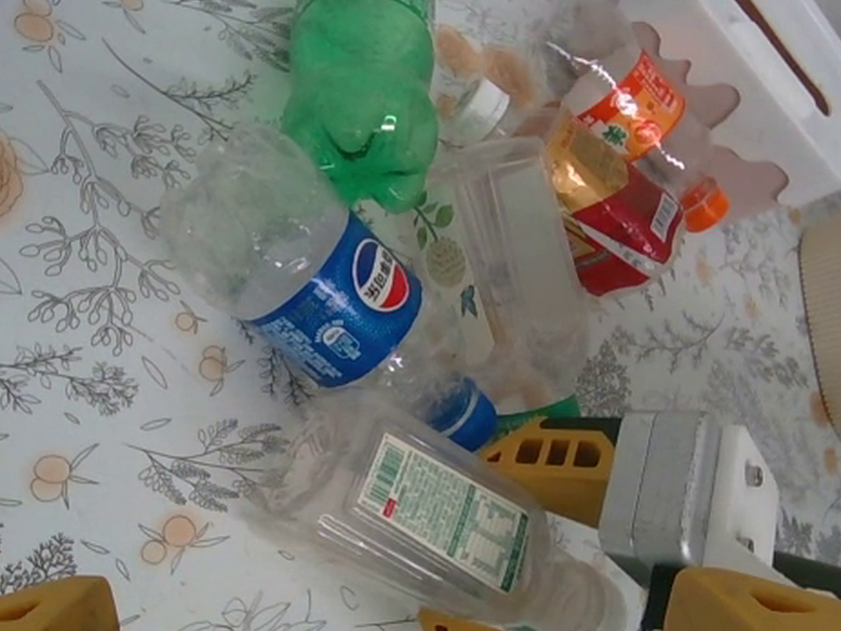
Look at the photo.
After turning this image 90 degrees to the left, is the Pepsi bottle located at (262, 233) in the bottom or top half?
bottom
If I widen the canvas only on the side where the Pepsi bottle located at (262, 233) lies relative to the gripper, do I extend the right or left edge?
left
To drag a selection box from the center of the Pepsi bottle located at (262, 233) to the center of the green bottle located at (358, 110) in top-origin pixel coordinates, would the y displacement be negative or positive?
negative
